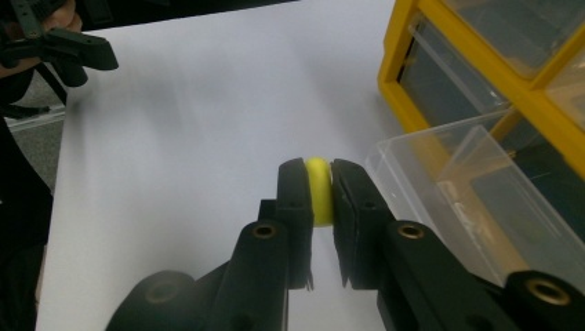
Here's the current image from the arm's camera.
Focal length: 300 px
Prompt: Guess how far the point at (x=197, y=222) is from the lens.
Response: It's about 0.259 metres away.

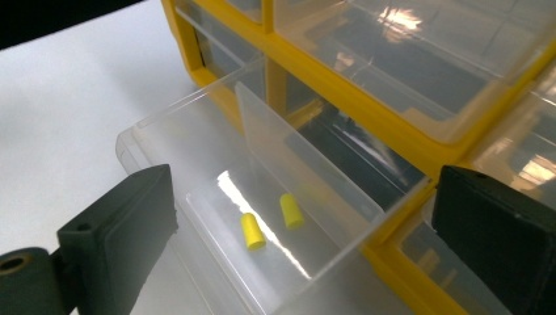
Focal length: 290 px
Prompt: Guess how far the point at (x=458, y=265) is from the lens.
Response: It's about 0.151 metres away.

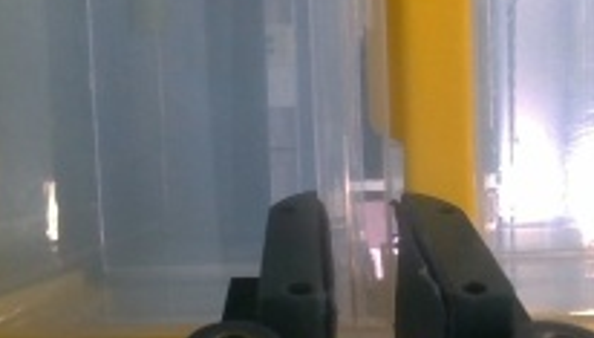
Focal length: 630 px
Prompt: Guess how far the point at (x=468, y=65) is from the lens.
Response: It's about 0.108 metres away.

